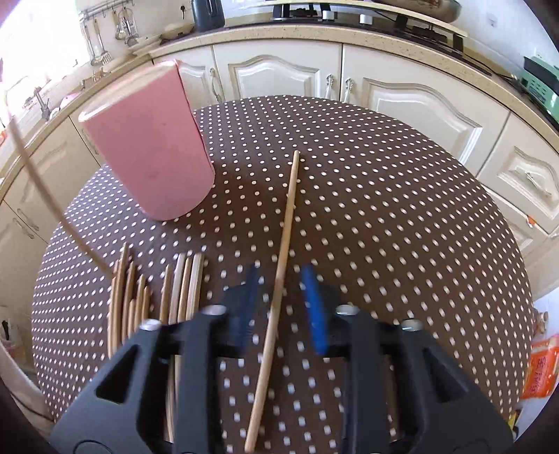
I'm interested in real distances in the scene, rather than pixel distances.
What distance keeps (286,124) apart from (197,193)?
0.14m

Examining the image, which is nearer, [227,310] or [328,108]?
[227,310]

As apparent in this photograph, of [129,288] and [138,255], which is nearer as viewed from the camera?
[129,288]

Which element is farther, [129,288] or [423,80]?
[423,80]

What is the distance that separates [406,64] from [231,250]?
0.49 m

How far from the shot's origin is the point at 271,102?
0.28 meters

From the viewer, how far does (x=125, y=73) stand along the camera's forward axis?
0.56 m

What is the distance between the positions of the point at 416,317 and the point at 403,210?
0.288 feet

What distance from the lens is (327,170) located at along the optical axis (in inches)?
7.52

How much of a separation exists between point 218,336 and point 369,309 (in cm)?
9.5

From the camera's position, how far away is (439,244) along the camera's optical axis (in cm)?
13.7

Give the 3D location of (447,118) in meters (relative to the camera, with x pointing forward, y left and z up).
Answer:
(0.347, -0.381, 0.222)

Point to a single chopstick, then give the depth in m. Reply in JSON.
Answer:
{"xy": [284, 238], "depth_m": 0.151}

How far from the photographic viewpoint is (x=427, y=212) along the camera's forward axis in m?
0.16

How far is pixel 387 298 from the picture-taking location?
121 millimetres

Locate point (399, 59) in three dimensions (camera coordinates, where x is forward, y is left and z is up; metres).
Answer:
(0.314, -0.250, 0.330)

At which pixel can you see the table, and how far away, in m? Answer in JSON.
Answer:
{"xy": [384, 196], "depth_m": 0.170}

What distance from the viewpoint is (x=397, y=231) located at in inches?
5.87

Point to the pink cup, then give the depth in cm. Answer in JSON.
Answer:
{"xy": [150, 143], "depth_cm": 12.0}

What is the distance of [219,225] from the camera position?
0.537 ft
